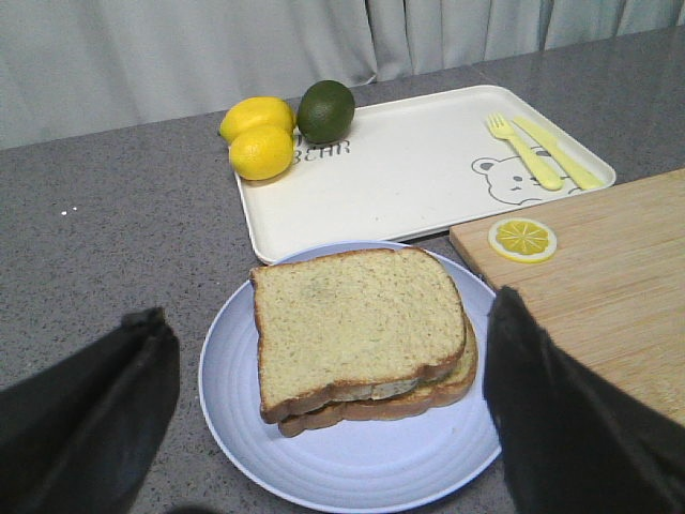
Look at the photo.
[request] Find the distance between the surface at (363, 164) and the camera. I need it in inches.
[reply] ~23.8 in
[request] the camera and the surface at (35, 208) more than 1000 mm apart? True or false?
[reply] False
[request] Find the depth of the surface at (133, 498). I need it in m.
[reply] ~0.091 m
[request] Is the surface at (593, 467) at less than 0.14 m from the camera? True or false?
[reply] True
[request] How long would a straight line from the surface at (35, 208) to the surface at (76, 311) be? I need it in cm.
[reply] ~19.0 cm
